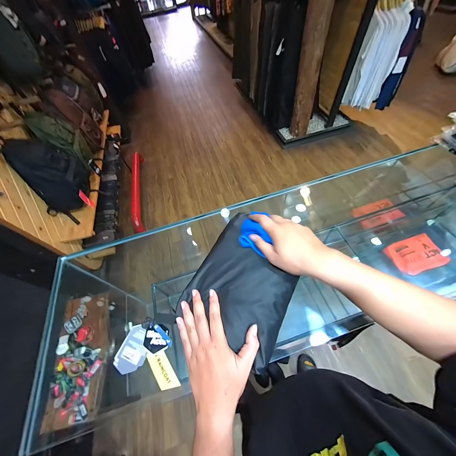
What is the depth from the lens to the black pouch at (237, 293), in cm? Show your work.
Edges: (246, 213), (178, 316)
Physical size across the view ≈ 26.4 cm
Apparent size = sqrt((246 - 178)^2 + (316 - 213)^2) = 123 px
Focal length ≈ 200 px
Distance = focal length * physical size / apparent size = 200 * 26.4 / 123 = 42.9 cm
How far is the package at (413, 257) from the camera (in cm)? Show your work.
Edges: (383, 249), (450, 259)
Physical size across the view ≈ 41.7 cm
Apparent size = sqrt((450 - 383)^2 + (259 - 249)^2) = 68 px
Distance = focal length * physical size / apparent size = 200 * 41.7 / 68 = 122.6 cm
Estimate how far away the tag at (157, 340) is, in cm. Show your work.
Edges: (153, 323), (153, 354)
Physical size across the view ≈ 6.5 cm
Apparent size = 354 - 323 = 31 px
Distance = focal length * physical size / apparent size = 200 * 6.5 / 31 = 41.9 cm
